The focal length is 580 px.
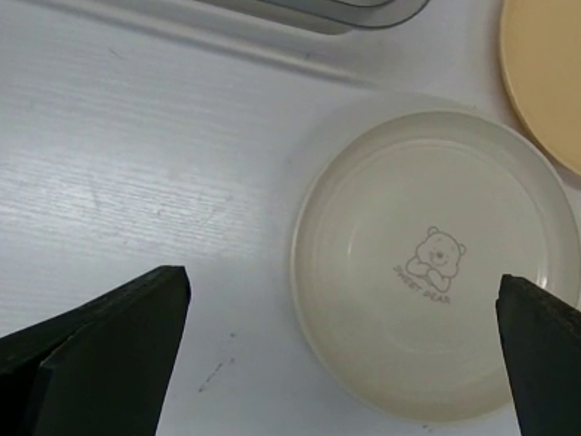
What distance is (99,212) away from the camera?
349mm

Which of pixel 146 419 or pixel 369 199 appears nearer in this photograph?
pixel 146 419

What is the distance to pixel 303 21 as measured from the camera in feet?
1.202

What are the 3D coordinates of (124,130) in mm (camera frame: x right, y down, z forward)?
(-97, -52, 354)

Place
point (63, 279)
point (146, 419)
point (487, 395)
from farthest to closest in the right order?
point (487, 395), point (63, 279), point (146, 419)

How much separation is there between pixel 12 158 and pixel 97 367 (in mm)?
275

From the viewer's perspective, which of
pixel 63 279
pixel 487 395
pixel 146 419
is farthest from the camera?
pixel 487 395

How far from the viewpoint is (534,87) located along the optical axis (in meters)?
0.388

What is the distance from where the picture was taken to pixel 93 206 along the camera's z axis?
34.9 cm

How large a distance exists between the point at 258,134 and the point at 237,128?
0.042 feet

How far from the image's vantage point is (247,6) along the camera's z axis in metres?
0.370

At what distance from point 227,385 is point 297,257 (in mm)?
87

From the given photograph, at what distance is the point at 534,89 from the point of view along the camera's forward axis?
38.8 centimetres

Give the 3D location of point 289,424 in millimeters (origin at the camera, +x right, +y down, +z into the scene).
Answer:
(0, 127, 356)

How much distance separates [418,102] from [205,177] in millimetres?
148

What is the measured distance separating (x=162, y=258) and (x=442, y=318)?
18.0cm

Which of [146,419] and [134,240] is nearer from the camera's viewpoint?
[146,419]

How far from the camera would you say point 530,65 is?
38.9 centimetres

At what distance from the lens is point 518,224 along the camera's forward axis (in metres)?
0.383

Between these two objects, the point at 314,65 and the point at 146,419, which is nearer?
the point at 146,419

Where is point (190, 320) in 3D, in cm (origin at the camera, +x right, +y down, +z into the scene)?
(-5.8, 6.1, 35.2)

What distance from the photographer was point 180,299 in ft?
0.492

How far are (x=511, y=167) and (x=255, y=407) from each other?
230mm
